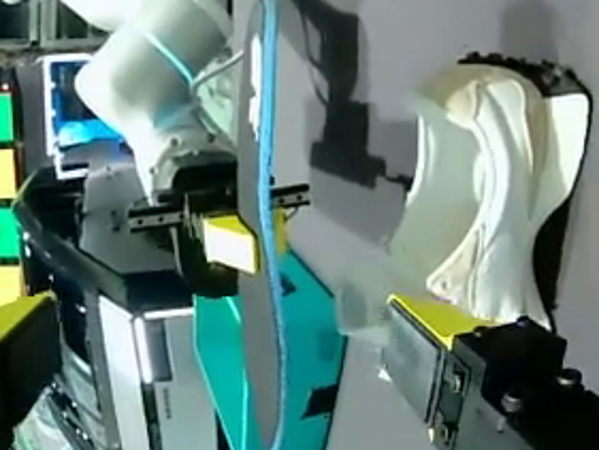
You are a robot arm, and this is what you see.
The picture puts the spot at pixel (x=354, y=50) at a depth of 50.9 centimeters.
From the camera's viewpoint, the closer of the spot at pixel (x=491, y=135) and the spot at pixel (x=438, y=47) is the spot at pixel (x=491, y=135).
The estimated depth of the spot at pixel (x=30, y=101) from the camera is 529.1 centimeters.
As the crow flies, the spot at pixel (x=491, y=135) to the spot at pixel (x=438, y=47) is 18.6 centimeters.
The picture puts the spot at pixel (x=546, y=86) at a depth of 25.6 centimeters.
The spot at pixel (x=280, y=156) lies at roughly 77.7 centimeters from the camera.
